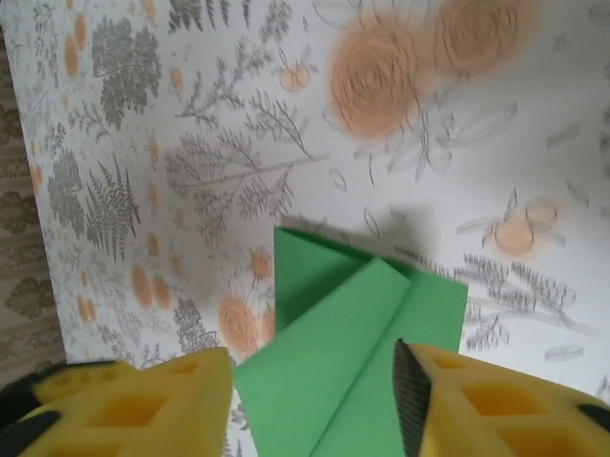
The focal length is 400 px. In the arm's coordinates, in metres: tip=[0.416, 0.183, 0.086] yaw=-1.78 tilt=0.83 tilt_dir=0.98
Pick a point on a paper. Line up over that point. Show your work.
Paper: pixel (315, 275)
Where the gripper would land: (457, 285)
Error right in the image ≈ -0.067 m
Error up in the image ≈ -0.009 m, ignoring height (the point only appears above the landing spot because of the viewpoint)
Image right, in the arm's axes = (cos(yaw), sin(yaw)) = (cos(-1.78), sin(-1.78)) = (-0.208, -0.978)
Image up, in the arm's axes = (-sin(yaw), cos(yaw)) = (0.978, -0.208)
Move = error right × image right + error up × image up = -0.067 × (-0.208, -0.978) + (-0.009) × (0.978, -0.208) = (0.005, 0.067) m
Goal = tip + move = (0.416, 0.183) + (0.005, 0.067) = (0.421, 0.250) m
Length of the move = √(0.005² + 0.067²) = 0.067 m
Lined up already (within 0.02 m)? 0.067 ≥ 0.02, so no
